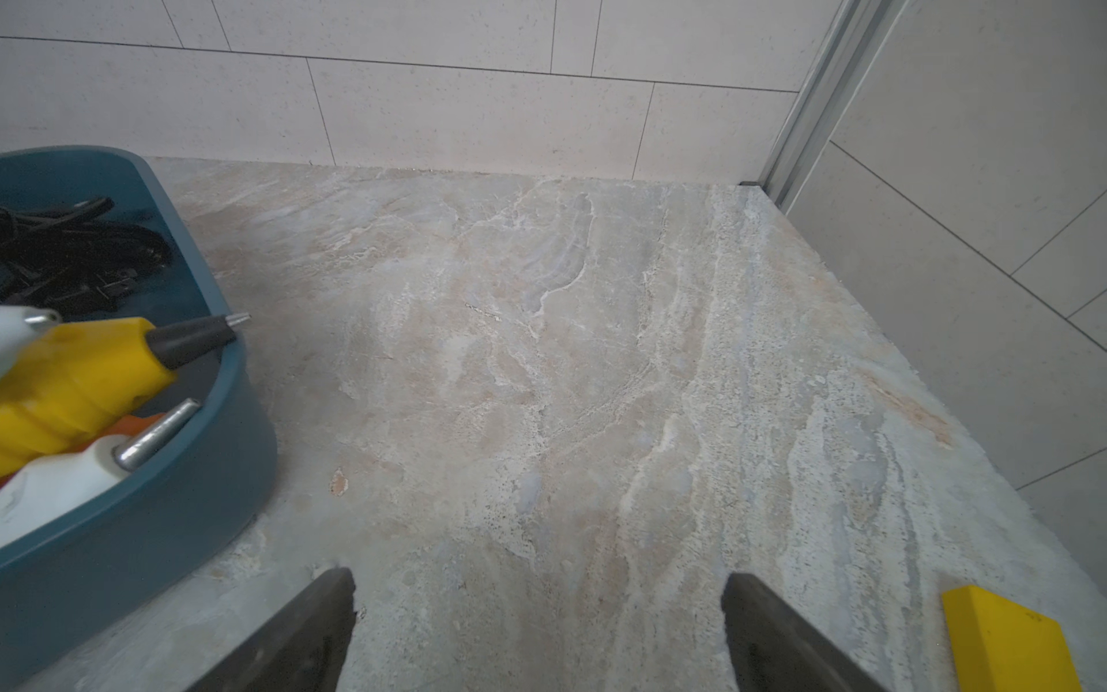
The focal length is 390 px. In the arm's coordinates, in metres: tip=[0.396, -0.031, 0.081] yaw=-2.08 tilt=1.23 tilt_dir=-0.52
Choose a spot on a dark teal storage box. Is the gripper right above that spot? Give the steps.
Dark teal storage box: pixel (82, 570)
Going straight down, the gripper lands at: (528, 650)
Error right in the image ≈ -0.129 m
Error up in the image ≈ 0.007 m
Image right, in the arm's axes = (cos(yaw), sin(yaw)) = (cos(-2.08), sin(-2.08)) = (-0.487, -0.873)
Image up, in the arm's axes = (-sin(yaw), cos(yaw)) = (0.873, -0.487)
Move = error right * image right + error up * image up = -0.129 * (-0.487, -0.873) + 0.007 * (0.873, -0.487) = (0.069, 0.109) m
New position = tip + move = (0.396, -0.031) + (0.069, 0.109) = (0.465, 0.078) m
Distance to move = sqrt(0.069^2 + 0.109^2) = 0.129 m
Lined up (within 0.02 m)? 0.129 >= 0.02, so no
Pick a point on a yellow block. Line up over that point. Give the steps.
Yellow block: pixel (989, 621)
Going straight down, the gripper lands at: (528, 650)
Error right in the image ≈ 0.176 m
Error up in the image ≈ 0.010 m
Image right, in the arm's axes = (cos(yaw), sin(yaw)) = (cos(-2.08), sin(-2.08)) = (-0.487, -0.873)
Image up, in the arm's axes = (-sin(yaw), cos(yaw)) = (0.873, -0.487)
Move = error right * image right + error up * image up = 0.176 * (-0.487, -0.873) + 0.010 * (0.873, -0.487) = (-0.077, -0.159) m
New position = tip + move = (0.396, -0.031) + (-0.077, -0.159) = (0.319, -0.190) m
Distance to move = sqrt((-0.077)^2 + (-0.159)^2) = 0.177 m
Lined up before the move (within 0.02 m)? 0.177 >= 0.02, so no
